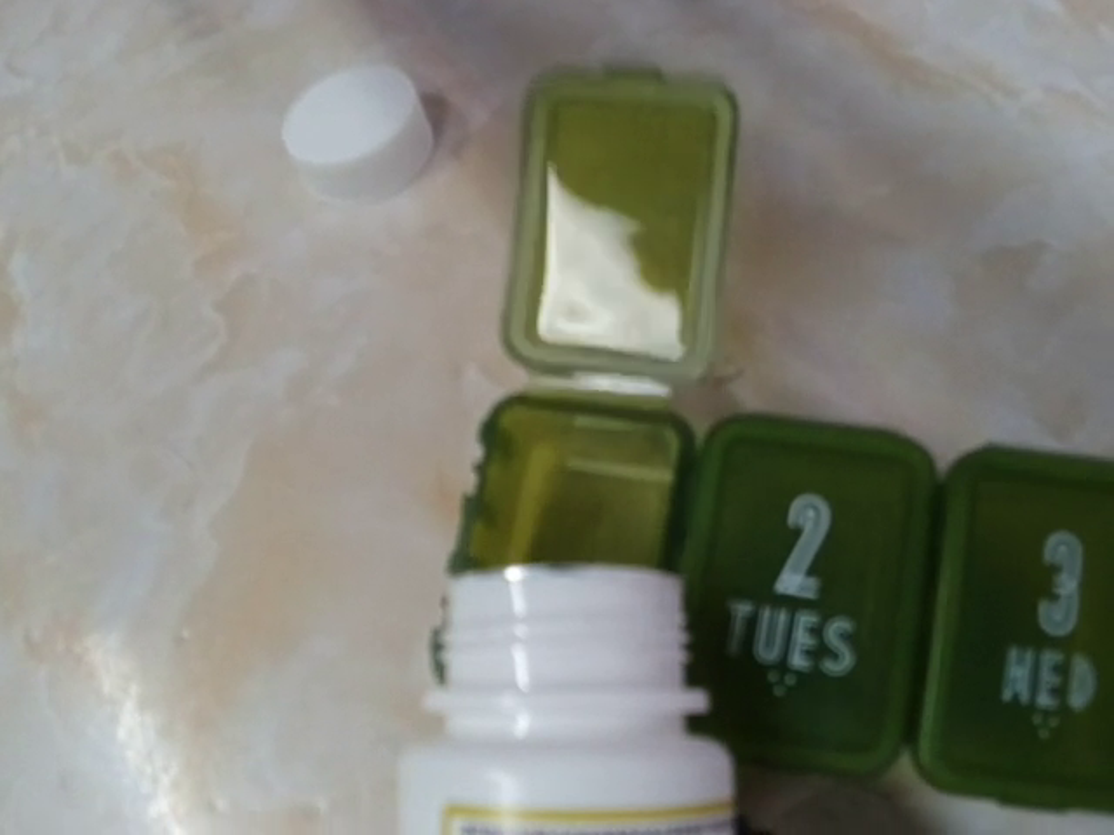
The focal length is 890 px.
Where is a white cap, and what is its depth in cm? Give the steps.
Position in the image: (357, 134)
Edge pixels: (294, 160), (423, 112)
Apparent size = √((423 - 294)² + (160 - 112)²) = 138 px
Actual size ≈ 2.7 cm
Distance = focal length × actual size / apparent size = 890 × 2.7 / 138 = 17.4 cm
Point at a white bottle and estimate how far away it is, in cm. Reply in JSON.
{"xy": [566, 700], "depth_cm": 7.4}
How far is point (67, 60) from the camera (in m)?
0.22
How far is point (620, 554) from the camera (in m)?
0.11
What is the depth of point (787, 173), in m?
0.16
